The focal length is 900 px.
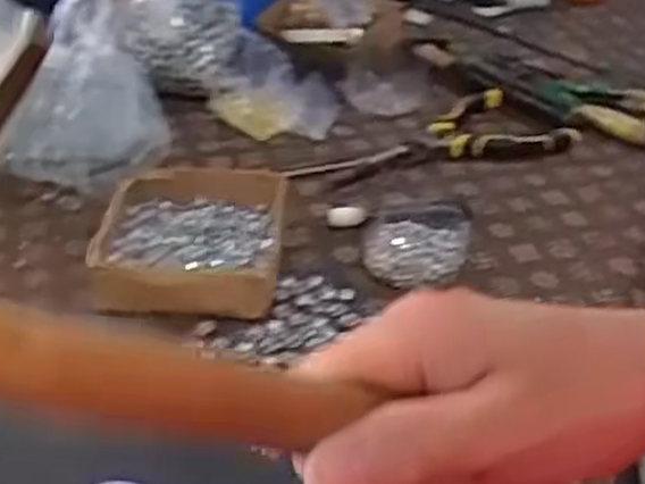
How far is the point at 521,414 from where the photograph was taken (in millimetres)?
258

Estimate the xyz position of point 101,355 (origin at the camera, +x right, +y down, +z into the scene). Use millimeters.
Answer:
(-54, 28, 218)

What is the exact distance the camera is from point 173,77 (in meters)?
0.869

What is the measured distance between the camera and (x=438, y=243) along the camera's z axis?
2.150 ft

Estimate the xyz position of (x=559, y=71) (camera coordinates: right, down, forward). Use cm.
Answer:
(25.1, -18.2, 96.9)

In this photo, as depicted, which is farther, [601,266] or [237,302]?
[601,266]

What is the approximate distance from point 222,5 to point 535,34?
1.342 feet

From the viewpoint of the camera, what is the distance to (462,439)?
0.834ft

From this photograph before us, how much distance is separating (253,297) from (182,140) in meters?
0.262

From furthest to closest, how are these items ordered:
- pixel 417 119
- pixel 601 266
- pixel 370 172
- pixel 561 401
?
pixel 417 119 → pixel 370 172 → pixel 601 266 → pixel 561 401

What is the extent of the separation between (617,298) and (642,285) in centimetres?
3.0

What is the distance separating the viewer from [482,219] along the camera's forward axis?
2.356ft

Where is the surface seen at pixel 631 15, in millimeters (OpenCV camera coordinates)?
(412, -302, 1218)

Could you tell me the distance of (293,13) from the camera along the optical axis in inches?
40.73

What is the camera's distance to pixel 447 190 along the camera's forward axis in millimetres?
767

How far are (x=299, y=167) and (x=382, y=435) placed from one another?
55.1 centimetres

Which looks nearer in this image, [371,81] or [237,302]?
[237,302]

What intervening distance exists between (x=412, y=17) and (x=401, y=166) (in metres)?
0.374

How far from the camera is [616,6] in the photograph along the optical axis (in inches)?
47.39

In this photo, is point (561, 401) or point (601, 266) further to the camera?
point (601, 266)

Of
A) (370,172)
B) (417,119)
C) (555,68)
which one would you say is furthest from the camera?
(555,68)

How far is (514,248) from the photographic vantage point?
68.8 cm

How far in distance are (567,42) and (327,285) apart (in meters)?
0.579
